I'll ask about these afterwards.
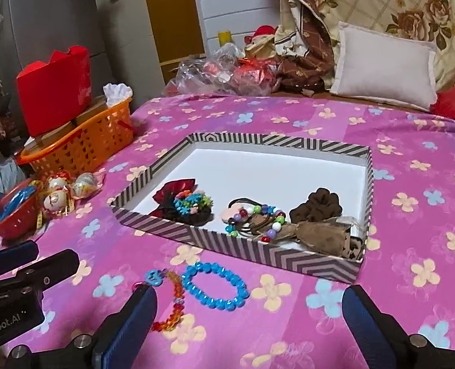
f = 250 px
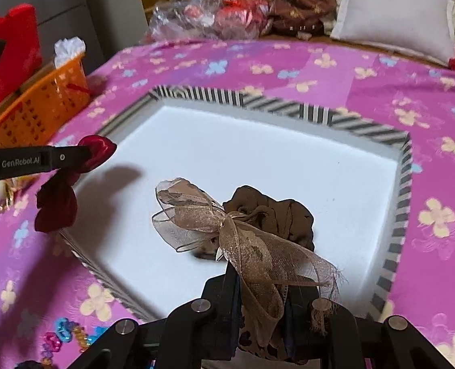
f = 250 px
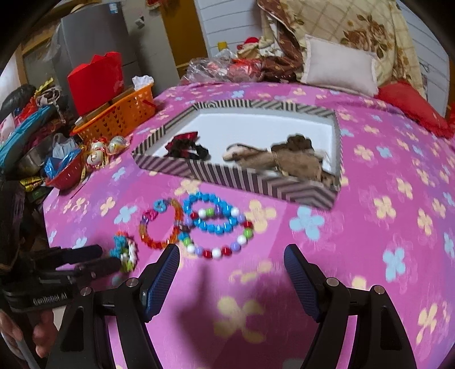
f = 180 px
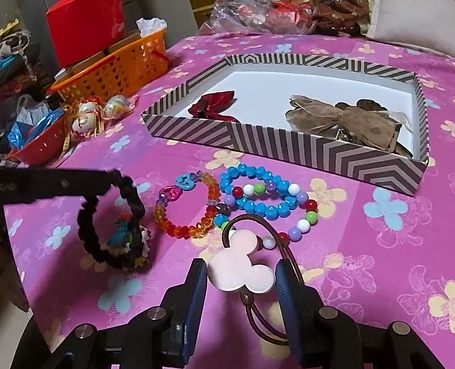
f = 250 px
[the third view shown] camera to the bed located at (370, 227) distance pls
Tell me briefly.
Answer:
Estimated at 14.7 cm.
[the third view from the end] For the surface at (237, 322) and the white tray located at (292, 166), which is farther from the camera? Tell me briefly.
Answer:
I think the white tray located at (292, 166).
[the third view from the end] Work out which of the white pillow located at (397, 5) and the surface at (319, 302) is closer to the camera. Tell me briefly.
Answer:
The surface at (319, 302).
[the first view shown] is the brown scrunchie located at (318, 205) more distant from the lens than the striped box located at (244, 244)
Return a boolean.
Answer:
true
